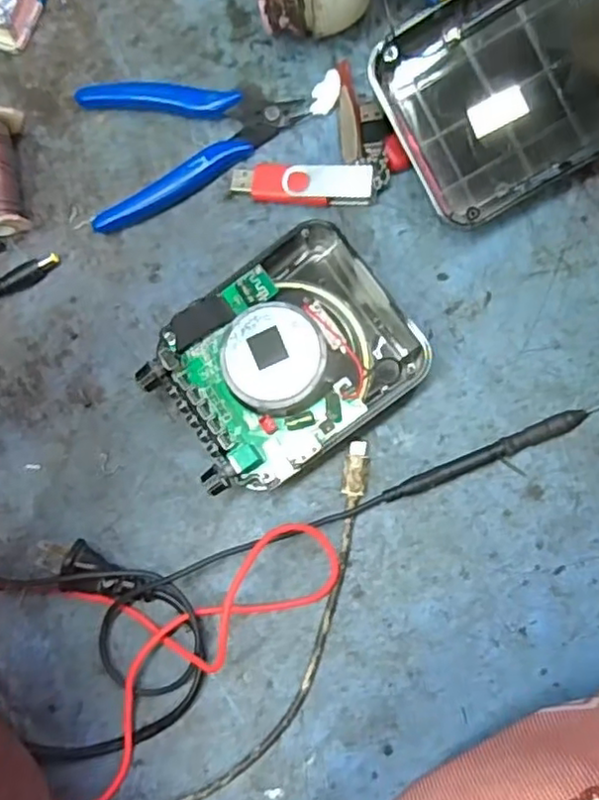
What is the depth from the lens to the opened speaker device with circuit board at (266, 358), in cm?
31.8
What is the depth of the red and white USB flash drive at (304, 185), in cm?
34.0
